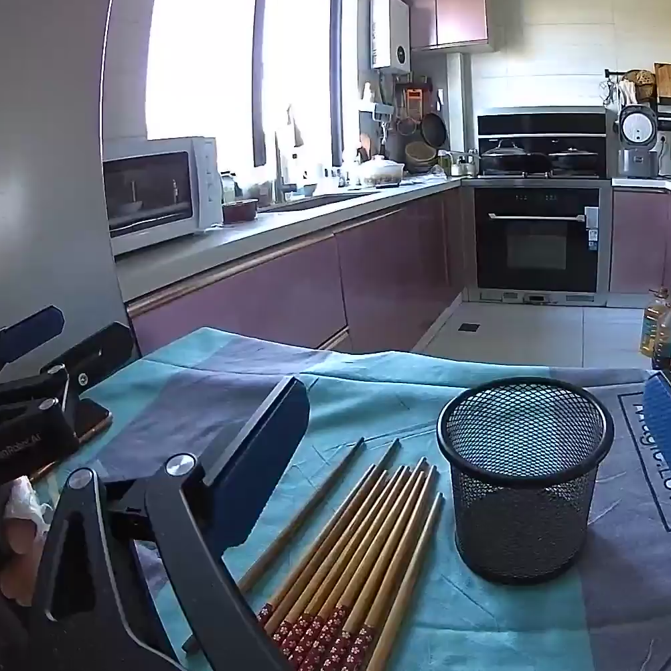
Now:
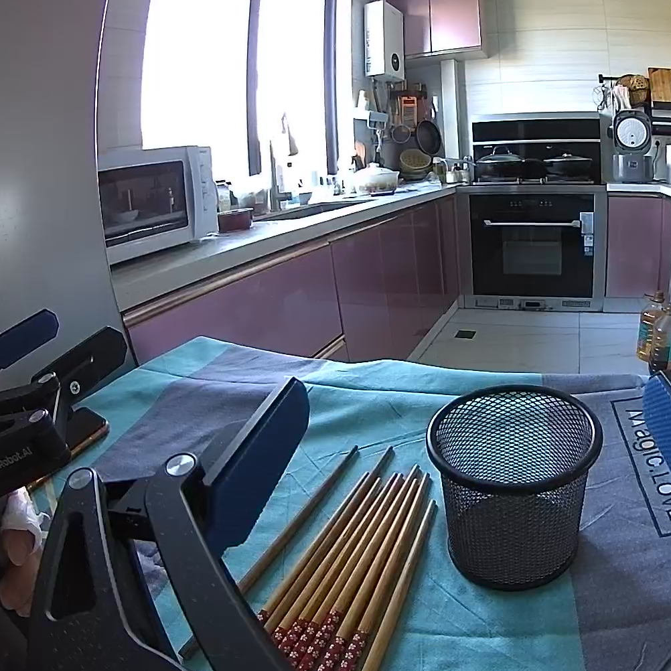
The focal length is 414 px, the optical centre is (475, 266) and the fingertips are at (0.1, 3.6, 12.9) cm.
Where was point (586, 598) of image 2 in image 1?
[594, 593]
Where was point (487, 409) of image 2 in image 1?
[497, 401]
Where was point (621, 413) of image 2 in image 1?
[628, 407]
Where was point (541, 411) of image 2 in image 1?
[551, 404]
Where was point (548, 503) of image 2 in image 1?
[558, 496]
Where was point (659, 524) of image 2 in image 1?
[667, 519]
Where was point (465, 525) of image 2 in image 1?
[474, 518]
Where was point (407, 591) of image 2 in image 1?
[414, 584]
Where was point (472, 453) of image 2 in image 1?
[482, 445]
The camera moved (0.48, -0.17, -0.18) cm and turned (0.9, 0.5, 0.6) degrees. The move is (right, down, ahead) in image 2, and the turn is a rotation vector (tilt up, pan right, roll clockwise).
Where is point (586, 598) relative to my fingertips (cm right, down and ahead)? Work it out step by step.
In image 1: (594, 593)
Lens distortion: too large to triangulate
Depth by eye ≈ 16.9 cm
Right of the camera ≈ 6.2 cm
Down from the camera ≈ 18.6 cm
From the fingertips = (right, down, depth) - fingertips = (6.2, 18.6, 16.9) - (0.1, 3.6, 12.9) = (6.1, 15.0, 4.0) cm
Between the fingers? no
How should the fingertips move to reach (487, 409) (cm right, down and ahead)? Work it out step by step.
In image 1: (497, 401)
Lens distortion: small
Without the rotation = (497, 401) rotated by (-0.9, -0.5, -0.6) degrees = (495, 408)
Shift in x = 495 - 487 = 8 px, too small to triangulate
Depth by eye ≈ 22.6 cm
Right of the camera ≈ 0.7 cm
Down from the camera ≈ 8.2 cm
From the fingertips = (right, down, depth) - fingertips = (0.7, 8.2, 22.6) - (0.1, 3.6, 12.9) = (0.6, 4.6, 9.7) cm
Between the fingers? no
